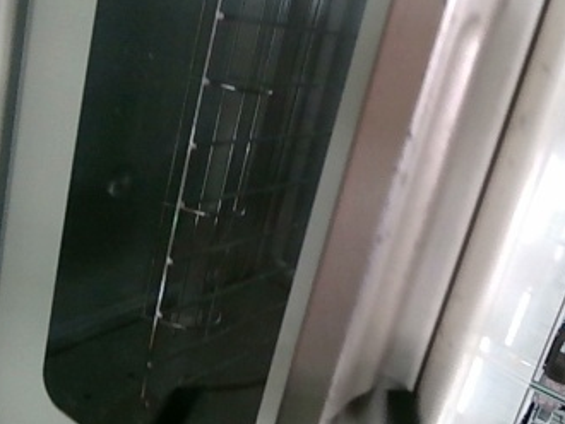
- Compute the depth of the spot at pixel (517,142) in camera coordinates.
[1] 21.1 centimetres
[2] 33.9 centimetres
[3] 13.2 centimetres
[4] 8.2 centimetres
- 3
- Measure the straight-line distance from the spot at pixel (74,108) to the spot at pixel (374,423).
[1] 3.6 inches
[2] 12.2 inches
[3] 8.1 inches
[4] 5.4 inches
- 4
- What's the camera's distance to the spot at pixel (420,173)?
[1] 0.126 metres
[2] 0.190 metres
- 1
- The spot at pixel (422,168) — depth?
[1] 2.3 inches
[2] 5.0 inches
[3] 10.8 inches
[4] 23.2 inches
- 2
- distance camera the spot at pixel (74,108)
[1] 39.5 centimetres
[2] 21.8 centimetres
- 2
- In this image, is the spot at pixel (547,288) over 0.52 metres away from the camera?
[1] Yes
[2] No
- 2
